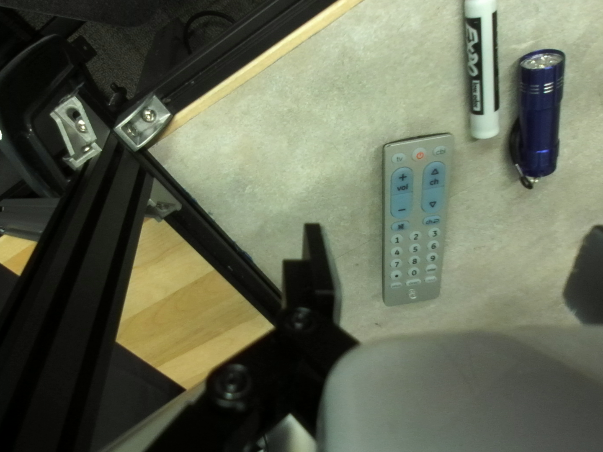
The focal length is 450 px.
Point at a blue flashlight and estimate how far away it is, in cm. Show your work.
Pixel: (534, 134)
Edges: (530, 188), (541, 50)
Apparent size = √((541 - 530)² + (188 - 50)²) = 138 px
Real size ≈ 9.8 cm
Depth = focal length × real size / apparent size = 450 × 9.8 / 138 = 32.0 cm
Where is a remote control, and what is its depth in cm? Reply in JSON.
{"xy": [416, 156], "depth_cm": 30.8}
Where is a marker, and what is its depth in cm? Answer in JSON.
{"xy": [486, 54], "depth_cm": 27.1}
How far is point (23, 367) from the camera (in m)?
0.15
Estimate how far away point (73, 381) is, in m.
0.16
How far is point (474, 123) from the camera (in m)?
0.30
